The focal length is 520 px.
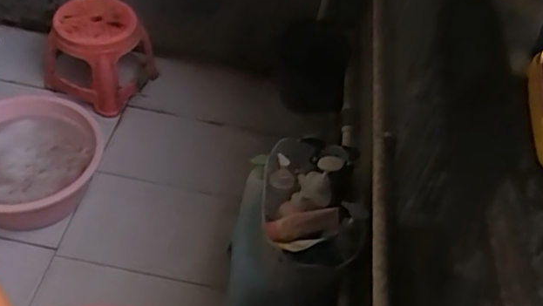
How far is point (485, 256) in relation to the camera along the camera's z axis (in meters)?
0.530

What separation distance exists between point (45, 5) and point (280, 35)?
76.4cm

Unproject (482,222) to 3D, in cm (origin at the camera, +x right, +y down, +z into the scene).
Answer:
(22.0, 7.3, 55.3)

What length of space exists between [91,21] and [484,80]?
1189 millimetres

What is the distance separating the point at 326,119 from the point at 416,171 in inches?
34.48

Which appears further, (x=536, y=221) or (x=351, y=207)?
(x=351, y=207)

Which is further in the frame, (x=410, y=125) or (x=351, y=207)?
(x=351, y=207)

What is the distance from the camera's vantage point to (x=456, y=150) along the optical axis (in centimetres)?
66.6

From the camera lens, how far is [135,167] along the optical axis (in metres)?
1.525

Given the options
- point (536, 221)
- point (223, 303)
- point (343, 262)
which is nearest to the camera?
point (536, 221)

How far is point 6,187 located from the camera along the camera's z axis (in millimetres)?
1258

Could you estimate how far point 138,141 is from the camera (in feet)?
5.125

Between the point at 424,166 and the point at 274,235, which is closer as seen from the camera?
the point at 424,166

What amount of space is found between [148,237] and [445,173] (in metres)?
0.935

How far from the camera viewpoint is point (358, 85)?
1558 mm

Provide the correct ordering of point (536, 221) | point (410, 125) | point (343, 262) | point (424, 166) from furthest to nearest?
1. point (343, 262)
2. point (410, 125)
3. point (424, 166)
4. point (536, 221)

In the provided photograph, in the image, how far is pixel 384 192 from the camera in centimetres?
90.5

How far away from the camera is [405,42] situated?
4.016ft

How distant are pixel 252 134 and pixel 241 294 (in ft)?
1.765

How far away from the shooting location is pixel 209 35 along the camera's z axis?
5.649ft

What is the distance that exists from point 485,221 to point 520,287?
0.110 m

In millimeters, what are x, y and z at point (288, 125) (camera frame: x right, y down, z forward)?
(55, -91, 1745)

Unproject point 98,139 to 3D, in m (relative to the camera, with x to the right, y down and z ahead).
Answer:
(-0.457, -0.034, 1.357)
